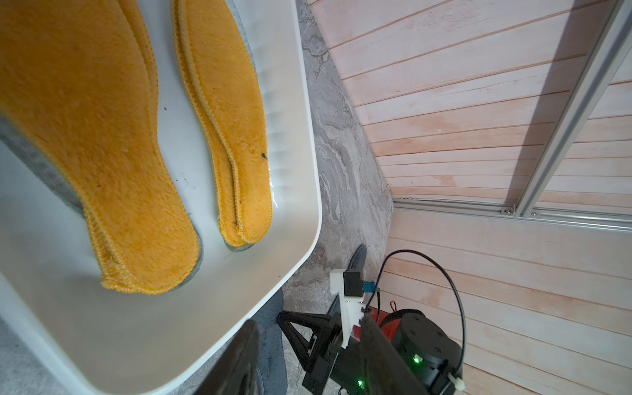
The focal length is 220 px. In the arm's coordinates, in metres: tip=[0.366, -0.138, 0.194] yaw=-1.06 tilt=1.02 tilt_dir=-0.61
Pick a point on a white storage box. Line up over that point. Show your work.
White storage box: pixel (113, 342)
Spot straight below the gripper: (161, 260)
Offset right in the image ≈ -0.032 m
Offset up in the image ≈ -0.051 m
Image right, in the arm's axes = (cos(yaw), sin(yaw)) = (cos(-1.06), sin(-1.06)) = (0.489, -0.872)
Image up, in the arm's axes = (-sin(yaw), cos(yaw)) = (0.872, 0.489)
Move = offset right · image right + offset up · image up = -0.032 · (0.489, -0.872) + (-0.051) · (0.872, 0.489) = (-0.060, 0.003) m
Goal = tip + move = (0.366, -0.138) + (-0.060, 0.003) = (0.306, -0.135) m
Distance to move = √((-0.060)² + 0.003²) = 0.060 m
Lined up before moving (within 0.02 m)? 0.060 ≥ 0.02, so no
